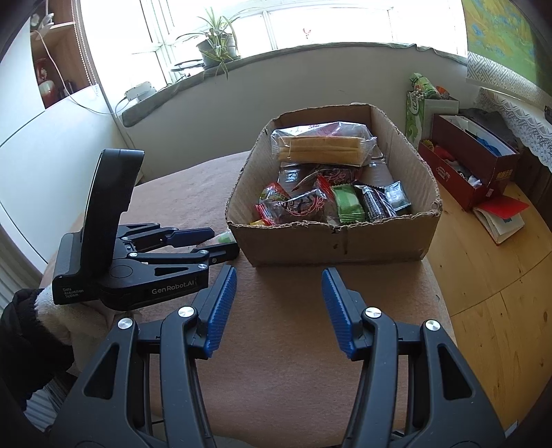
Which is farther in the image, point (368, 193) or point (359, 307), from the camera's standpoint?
point (368, 193)

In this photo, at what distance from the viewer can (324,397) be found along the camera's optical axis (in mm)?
104

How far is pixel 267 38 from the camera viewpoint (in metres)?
1.015

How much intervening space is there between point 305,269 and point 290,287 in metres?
0.022

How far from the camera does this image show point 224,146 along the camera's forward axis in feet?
2.531

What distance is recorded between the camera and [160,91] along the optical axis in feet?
1.990

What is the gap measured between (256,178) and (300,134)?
0.229 ft

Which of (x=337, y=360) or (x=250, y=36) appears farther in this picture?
(x=250, y=36)

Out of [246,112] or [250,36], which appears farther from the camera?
[250,36]

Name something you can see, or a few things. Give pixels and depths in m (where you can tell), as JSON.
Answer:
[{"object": "green carton", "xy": [419, 103], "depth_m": 0.543}, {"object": "red box", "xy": [472, 155]}, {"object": "potted plant", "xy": [215, 45], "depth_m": 0.429}, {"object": "book", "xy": [500, 215]}]

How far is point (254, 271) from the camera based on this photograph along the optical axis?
0.646 feet

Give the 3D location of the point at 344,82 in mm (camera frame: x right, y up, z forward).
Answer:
(234, 471, 603)

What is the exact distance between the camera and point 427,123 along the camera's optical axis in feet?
1.862

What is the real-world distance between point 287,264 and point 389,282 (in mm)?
92

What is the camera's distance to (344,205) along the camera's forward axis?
0.608 feet

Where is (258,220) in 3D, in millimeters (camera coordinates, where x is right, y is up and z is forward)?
(-19, -2, 218)

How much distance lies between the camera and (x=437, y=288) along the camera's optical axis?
135mm

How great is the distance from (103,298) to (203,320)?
8.1 cm
